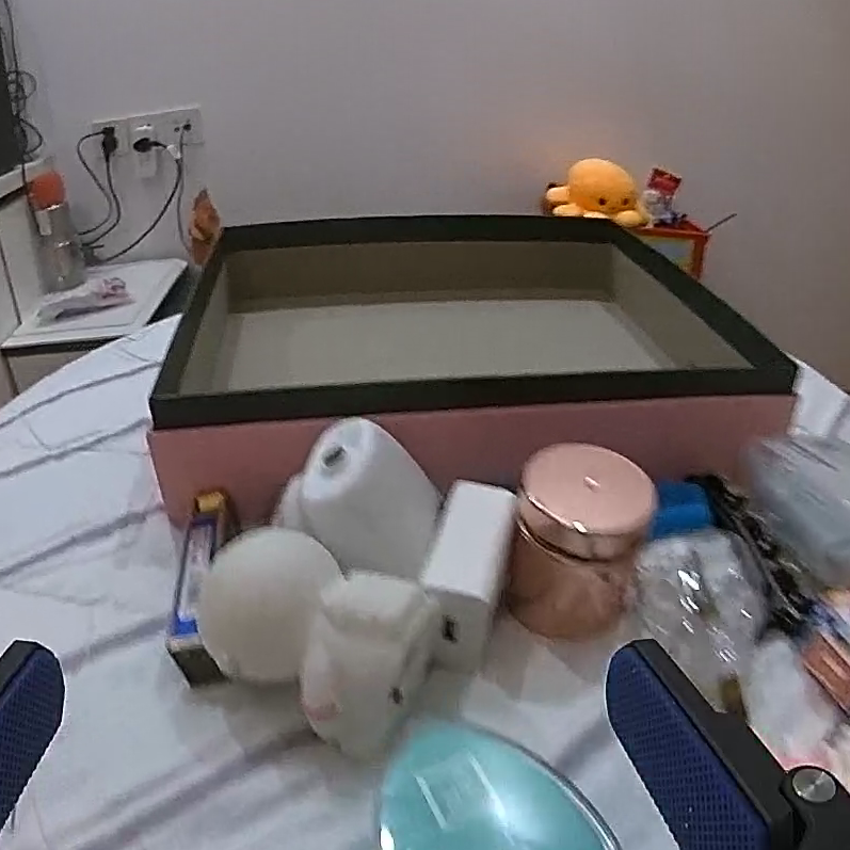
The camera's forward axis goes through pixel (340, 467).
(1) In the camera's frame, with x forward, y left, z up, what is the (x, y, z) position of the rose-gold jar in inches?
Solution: (7.3, -2.9, -1.0)
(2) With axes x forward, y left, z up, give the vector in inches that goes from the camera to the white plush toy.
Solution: (6.4, -0.4, -2.2)
